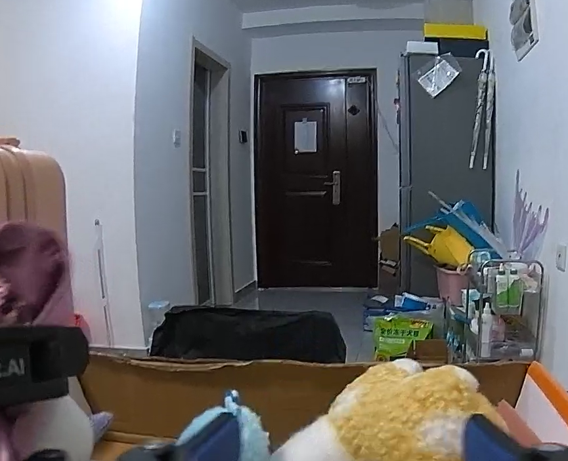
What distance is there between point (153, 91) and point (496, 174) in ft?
6.815

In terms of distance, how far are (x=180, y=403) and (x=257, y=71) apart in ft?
15.440

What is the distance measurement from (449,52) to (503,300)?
69.80 inches

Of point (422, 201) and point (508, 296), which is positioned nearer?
point (508, 296)

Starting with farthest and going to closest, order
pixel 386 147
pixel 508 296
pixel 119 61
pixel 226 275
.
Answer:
pixel 386 147
pixel 226 275
pixel 119 61
pixel 508 296

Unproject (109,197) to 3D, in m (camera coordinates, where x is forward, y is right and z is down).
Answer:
(2.671, -0.993, -0.209)

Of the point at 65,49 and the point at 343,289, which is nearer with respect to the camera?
the point at 65,49

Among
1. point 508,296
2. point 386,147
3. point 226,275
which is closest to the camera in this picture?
point 508,296

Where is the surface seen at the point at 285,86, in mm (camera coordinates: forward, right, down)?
(4690, -9, -1420)

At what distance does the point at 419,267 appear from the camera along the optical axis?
9.107 feet

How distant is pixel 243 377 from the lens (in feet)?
0.994

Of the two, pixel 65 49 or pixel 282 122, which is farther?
pixel 282 122

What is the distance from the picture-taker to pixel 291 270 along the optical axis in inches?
189.20

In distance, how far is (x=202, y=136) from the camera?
382.2cm

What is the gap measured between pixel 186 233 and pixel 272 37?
92.90 inches

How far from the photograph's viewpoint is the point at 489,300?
1.746 meters

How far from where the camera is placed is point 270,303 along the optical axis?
433.9 cm

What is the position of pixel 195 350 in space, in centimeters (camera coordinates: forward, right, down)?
(119.0, -22.7, 29.4)

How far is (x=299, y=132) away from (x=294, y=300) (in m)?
1.614

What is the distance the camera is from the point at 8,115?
2.799 meters

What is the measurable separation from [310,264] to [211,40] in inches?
90.94

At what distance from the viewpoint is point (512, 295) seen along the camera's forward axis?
1.638 metres

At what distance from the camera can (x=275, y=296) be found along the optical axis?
15.115 ft
